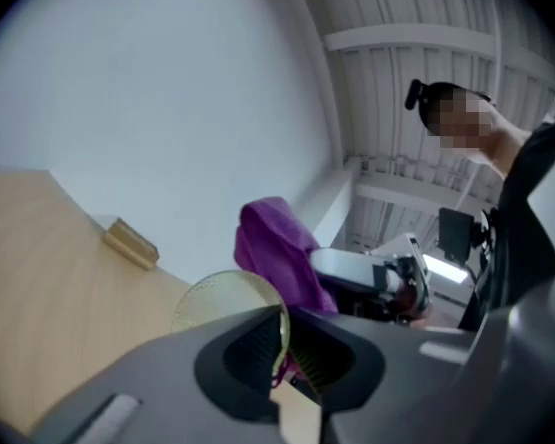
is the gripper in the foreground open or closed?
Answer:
it looks mostly closed, with its black jaws close together around the rim of something.
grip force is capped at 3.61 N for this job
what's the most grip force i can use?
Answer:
3.61 N
From the camera, how far is pixel 328,148? No need to be exact.
Answer:
It's roughly 1493 mm from the lens.
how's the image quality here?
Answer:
a bit soft, with dark corners
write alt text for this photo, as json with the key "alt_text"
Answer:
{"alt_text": "tilted wide-angle view from a gripper, with a round see-through yellowish item at its black jaws, a purple cloth behind it and a person in dark clothes on the right"}
whats closer to the camera pixel 319,179 or the point at 220,297
Answer:
The nearer one is the point at 220,297.
